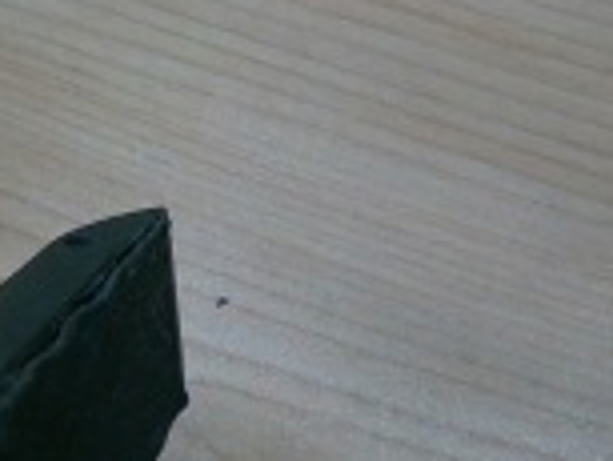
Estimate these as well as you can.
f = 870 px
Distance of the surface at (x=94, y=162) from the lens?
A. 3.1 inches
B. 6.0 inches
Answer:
B
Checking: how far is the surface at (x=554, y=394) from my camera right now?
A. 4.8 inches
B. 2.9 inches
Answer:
A
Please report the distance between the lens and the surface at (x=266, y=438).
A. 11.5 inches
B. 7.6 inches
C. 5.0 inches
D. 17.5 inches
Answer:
C
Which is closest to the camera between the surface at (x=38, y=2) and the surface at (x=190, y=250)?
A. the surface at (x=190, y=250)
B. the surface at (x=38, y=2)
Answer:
A
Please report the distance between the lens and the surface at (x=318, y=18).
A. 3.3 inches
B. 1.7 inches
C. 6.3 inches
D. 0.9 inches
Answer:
C
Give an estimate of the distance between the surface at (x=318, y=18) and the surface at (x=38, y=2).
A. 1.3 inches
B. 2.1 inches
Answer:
B
